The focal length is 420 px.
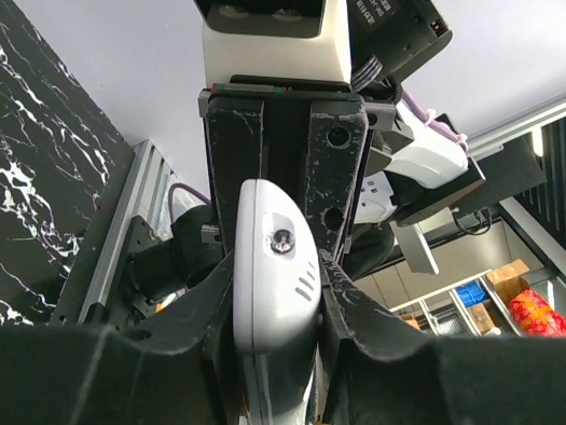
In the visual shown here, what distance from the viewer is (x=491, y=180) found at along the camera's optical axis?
0.944m

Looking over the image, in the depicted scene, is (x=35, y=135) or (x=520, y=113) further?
(x=520, y=113)

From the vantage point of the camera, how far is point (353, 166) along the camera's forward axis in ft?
0.525

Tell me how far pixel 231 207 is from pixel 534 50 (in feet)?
2.559

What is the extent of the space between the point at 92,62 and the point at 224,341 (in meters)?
0.690

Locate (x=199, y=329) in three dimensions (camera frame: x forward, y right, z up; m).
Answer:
(0.076, -0.015, -0.021)

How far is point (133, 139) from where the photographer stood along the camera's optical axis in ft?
2.412

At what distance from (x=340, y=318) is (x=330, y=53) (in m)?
0.111

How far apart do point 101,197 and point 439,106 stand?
1.966 feet

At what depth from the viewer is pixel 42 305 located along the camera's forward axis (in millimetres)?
372

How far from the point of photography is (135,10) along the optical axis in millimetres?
611

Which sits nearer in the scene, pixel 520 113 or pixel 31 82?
pixel 31 82

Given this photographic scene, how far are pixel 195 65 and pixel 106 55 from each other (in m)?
0.136

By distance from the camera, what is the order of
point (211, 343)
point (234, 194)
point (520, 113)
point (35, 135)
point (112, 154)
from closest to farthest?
point (211, 343) < point (234, 194) < point (35, 135) < point (112, 154) < point (520, 113)

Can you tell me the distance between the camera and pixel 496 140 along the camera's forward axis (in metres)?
0.811

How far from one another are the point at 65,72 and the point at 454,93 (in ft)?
2.109

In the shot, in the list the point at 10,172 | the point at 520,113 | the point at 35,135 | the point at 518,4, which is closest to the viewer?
the point at 10,172

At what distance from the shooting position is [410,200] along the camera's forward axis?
0.502 meters

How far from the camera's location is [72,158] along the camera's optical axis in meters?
0.508

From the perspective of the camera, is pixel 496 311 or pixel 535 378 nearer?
pixel 535 378

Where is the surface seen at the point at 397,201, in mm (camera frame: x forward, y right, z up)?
(503, 137, 14)

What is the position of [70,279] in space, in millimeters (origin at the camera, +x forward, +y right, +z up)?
(419, -212, -67)

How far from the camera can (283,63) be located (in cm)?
16.3
